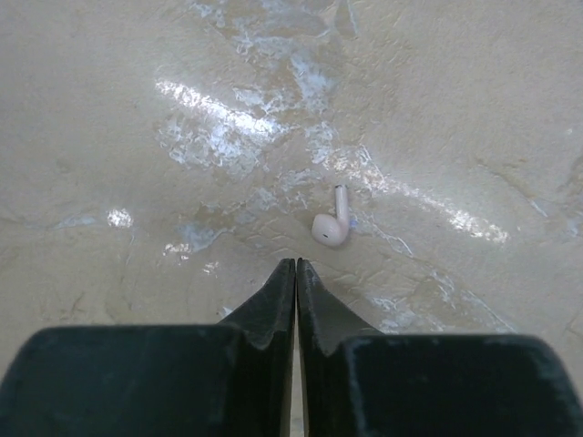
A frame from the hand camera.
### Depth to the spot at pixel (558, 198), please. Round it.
Close to 0.18 metres.

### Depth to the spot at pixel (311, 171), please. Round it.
Close to 0.19 metres.

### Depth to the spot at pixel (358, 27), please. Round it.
Close to 0.18 metres.

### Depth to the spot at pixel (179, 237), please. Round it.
Close to 0.19 metres.

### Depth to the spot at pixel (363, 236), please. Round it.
Close to 0.19 metres.

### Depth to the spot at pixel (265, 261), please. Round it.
Close to 0.19 metres.

